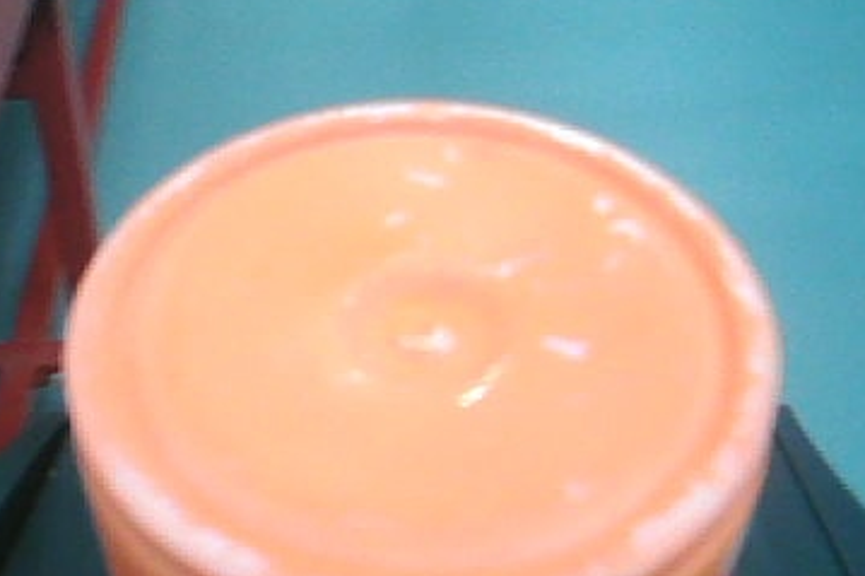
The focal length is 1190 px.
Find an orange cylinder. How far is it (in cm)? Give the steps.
Position in the image: (425, 348)
Opposite edges: (73, 439), (772, 439)
Apparent size = 772 - 73 = 699 px
Physical size ≈ 4.8 cm
Depth = focal length × physical size / apparent size = 1190 × 4.8 / 699 = 8.2 cm
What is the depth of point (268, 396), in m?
0.085
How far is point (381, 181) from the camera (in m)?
0.100
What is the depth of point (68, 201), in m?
1.193
